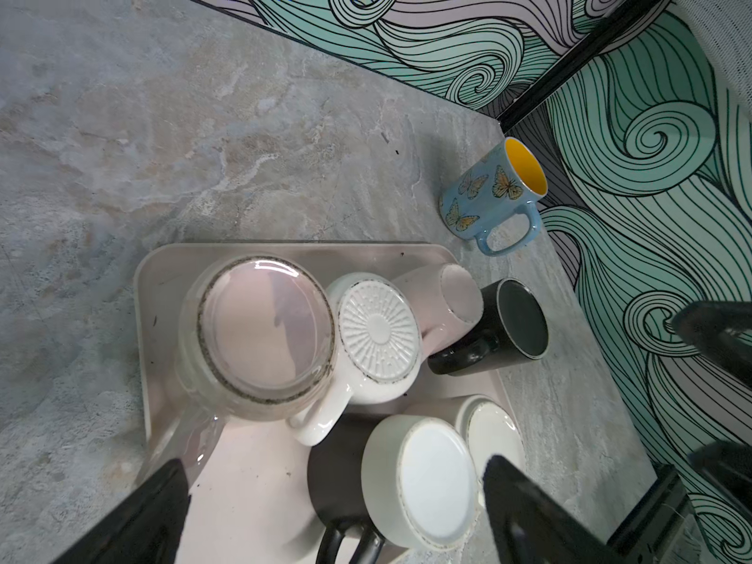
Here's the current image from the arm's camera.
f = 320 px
- Euclidean distance to the beige tray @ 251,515 from fingertips: 178 mm
- the handle @ 314,421 ahead of fingertips along the gripper's axis: 83 mm
- the blue butterfly mug lateral side vs the fingertips: Right
- required vertical end effector shift to the blue butterfly mug, wrist frame: 13 mm up
